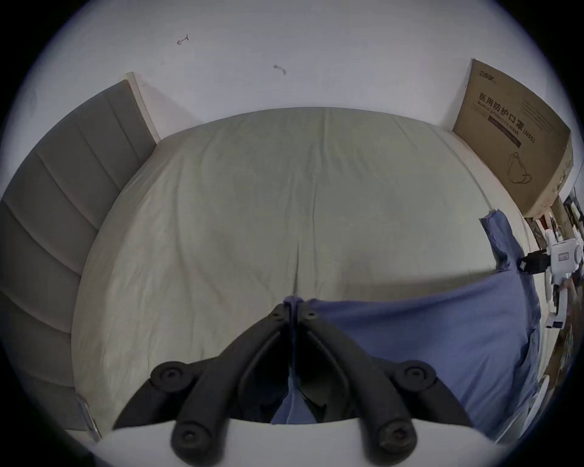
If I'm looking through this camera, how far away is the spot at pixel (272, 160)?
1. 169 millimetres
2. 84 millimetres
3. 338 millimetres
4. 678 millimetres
3.
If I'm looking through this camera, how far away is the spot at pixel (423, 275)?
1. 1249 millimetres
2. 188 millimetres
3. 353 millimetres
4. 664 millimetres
2.
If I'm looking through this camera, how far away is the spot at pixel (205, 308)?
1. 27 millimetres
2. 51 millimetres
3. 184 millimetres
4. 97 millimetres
3.
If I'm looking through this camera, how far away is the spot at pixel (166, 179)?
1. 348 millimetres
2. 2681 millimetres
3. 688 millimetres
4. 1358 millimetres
1.
